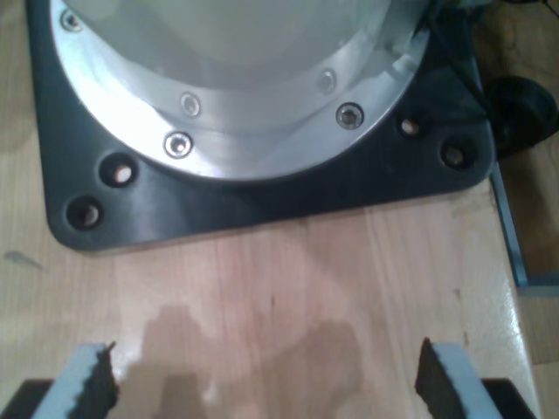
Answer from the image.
**Question:** How much distance lies between point (148, 210) and the black mounting plate at pixel (289, 195), point to point? No need to be exact.
**Answer:** Approximately 5 centimeters.

**Question:** Point (362, 193) from point (279, 389), distance? No need to be exact.
**Answer:** Approximately 7 centimeters.

**Question:** How far away does the black mounting plate at pixel (289, 195) sit from the point where this was shot? No need to be exact.
**Answer:** Approximately 17 centimeters.

**Question:** What's the as-the-crow-flies distance from point (371, 225) to point (377, 319)? No need to be exact.
**Answer:** Approximately 3 centimeters.

**Question:** I want to know how far point (371, 225) is from the camera. No need to be exact.
**Answer:** Approximately 18 centimeters.

**Question:** How far apart, point to point, are point (203, 176) and point (272, 145)? No need to be exact.
**Answer:** Approximately 2 centimeters.

**Question:** camera to point (148, 210) distance pls
No need to be exact.
**Answer:** Approximately 17 centimeters.

**Question:** What's the z-distance of point (279, 389) from the camera? No need to be exact.
**Answer:** Approximately 17 centimeters.

